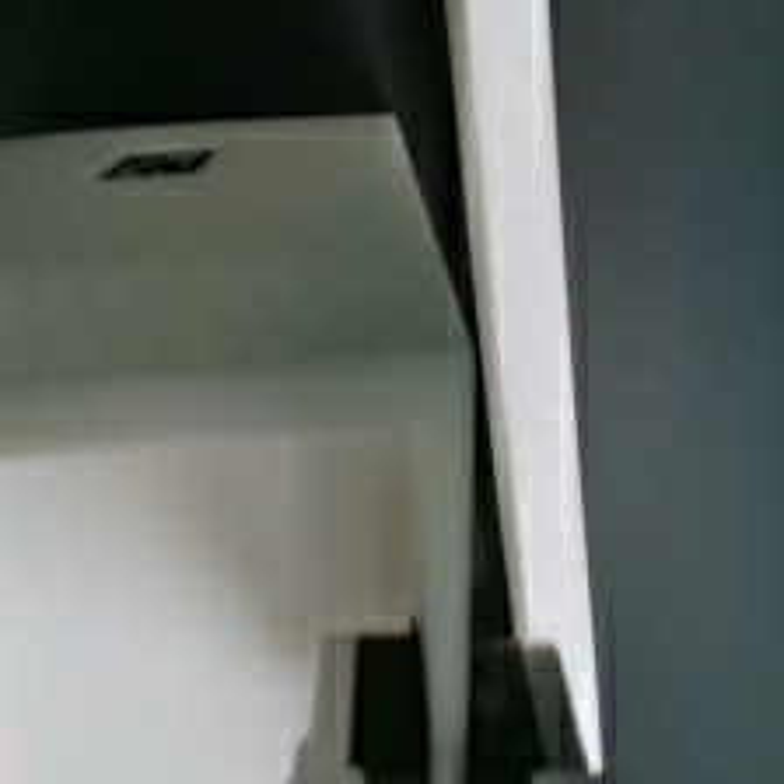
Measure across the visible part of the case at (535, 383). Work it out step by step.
True size ≈ 2.5 cm
Edges: (489, 387), (573, 381)
Apparent size = √((573 - 489)² + (387 - 381)²) = 84 px
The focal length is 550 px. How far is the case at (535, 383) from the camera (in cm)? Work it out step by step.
Distance from the camera = focal length × true size / apparent size = 550 × 2.5 / 84 = 16.4 cm
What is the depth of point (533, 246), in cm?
15.3
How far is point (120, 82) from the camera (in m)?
0.161
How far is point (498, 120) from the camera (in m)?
0.145
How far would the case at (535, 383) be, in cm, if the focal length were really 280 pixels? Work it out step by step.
Distance from the camera = focal length × true size / apparent size = 280 × 2.5 / 84 = 8.3 cm
